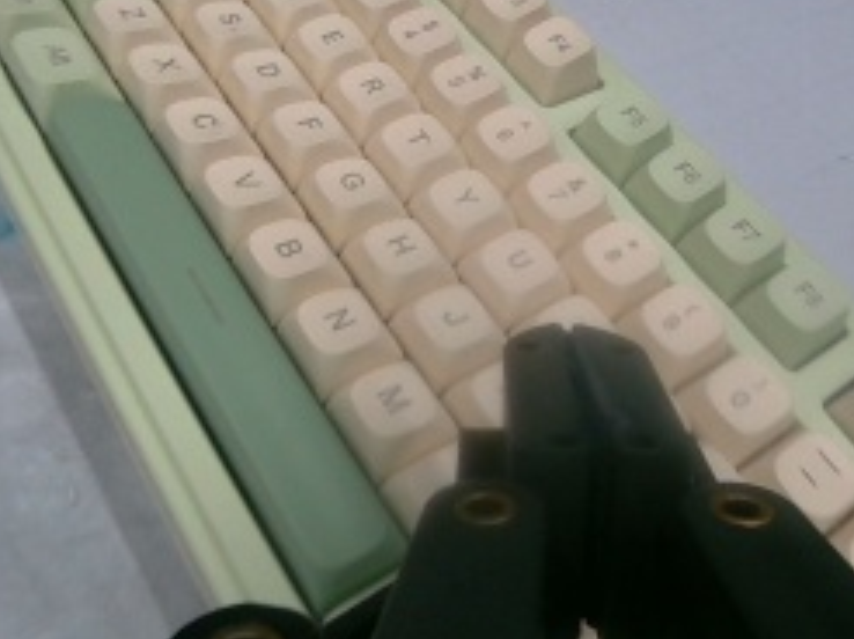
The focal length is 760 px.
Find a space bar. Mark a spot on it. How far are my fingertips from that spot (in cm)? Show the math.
Where the fingertips would meet: pixel (564, 412), depth ≈ 11.2 cm
Space bar: pixel (335, 533), depth ≈ 11.8 cm
Forward = object depth - fingertip depth = 11.8 - 11.2 = 0.6 cm
Right of the fingertips ≈ -3.5 cm
Down from the fingertips ≈ 1.9 cm
Total distance = √(forward² + right² + down²) = √(0.6² + (-3.5)² + 1.9²) = 4.0 cm
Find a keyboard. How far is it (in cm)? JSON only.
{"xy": [341, 168], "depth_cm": 15.6}
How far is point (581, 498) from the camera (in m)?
0.079
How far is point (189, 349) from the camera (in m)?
0.130
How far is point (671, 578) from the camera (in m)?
0.075
